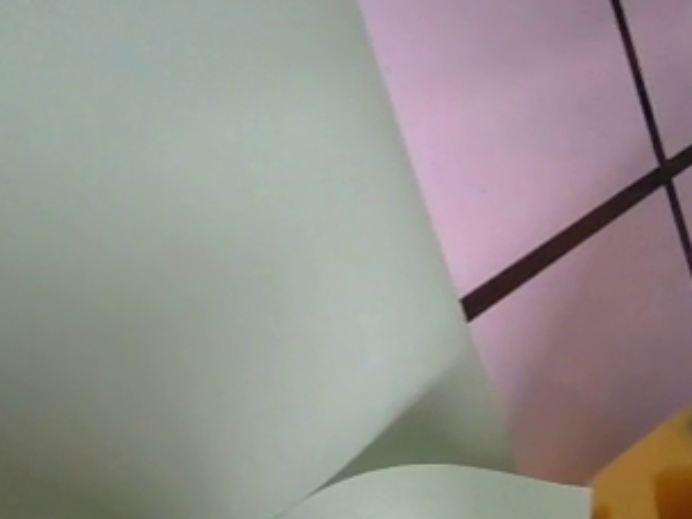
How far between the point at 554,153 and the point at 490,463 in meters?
0.06

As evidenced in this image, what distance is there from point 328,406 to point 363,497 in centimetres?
1.3

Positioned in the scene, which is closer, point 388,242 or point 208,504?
point 208,504

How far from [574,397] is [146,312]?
8.2 cm

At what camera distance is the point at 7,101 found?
9.5 centimetres

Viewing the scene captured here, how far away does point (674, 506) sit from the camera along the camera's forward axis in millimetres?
134

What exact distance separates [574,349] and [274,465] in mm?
66

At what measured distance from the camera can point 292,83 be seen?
12.0cm

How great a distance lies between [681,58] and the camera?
0.19 m

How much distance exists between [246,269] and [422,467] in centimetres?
3.5

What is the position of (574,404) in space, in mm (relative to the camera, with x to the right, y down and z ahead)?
(39, 25, 153)

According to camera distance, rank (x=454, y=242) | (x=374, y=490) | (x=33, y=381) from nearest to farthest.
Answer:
(x=33, y=381), (x=374, y=490), (x=454, y=242)

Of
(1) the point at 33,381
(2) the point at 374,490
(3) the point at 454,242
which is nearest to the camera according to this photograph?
(1) the point at 33,381

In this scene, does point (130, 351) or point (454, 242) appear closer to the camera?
point (130, 351)

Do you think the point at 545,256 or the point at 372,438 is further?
the point at 545,256

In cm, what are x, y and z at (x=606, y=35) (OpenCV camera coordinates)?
(4.9, -4.2, 17.3)

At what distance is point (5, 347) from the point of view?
0.09 m

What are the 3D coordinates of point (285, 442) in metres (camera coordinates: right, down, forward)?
(-0.008, 0.023, 0.112)

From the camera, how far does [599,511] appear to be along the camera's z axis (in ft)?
0.43

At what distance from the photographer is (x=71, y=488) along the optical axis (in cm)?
9.3

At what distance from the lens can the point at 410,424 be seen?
0.13 meters

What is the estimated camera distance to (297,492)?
0.368 ft

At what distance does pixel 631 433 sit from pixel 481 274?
0.160 feet
